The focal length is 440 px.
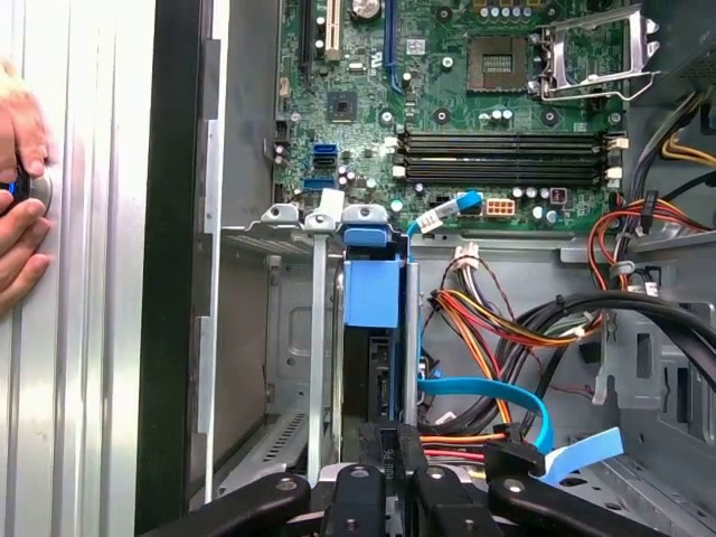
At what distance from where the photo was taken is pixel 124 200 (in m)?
0.352

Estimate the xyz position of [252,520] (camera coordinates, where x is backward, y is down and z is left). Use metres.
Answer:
(-0.096, 0.054, 0.023)

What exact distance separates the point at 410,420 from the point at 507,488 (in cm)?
7.5

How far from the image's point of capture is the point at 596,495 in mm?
237

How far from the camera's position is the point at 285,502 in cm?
10.2

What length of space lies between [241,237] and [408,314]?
0.093 metres

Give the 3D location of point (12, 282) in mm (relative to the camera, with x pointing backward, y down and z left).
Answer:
(-342, 7, 270)

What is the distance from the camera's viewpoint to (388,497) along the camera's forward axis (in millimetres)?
130

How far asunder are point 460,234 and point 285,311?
0.142 m

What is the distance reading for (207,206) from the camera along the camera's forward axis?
17.1 cm

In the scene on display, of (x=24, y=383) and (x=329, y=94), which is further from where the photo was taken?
(x=24, y=383)

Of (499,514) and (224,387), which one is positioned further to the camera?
(224,387)

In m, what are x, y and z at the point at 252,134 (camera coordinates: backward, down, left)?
(-0.286, -0.090, 0.068)

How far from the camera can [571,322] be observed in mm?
281

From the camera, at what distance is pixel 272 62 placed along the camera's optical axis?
32.1 cm

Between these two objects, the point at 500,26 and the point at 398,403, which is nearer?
the point at 398,403

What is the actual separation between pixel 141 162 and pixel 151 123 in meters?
0.210

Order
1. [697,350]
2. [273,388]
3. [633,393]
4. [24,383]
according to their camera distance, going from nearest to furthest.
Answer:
[697,350] → [633,393] → [273,388] → [24,383]

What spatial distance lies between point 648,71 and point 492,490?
0.972 ft

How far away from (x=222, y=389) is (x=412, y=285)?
0.121m

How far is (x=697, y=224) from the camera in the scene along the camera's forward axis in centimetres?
25.9

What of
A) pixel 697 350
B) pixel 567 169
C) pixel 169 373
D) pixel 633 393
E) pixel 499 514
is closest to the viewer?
pixel 499 514

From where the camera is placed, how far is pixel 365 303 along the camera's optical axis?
17.5cm
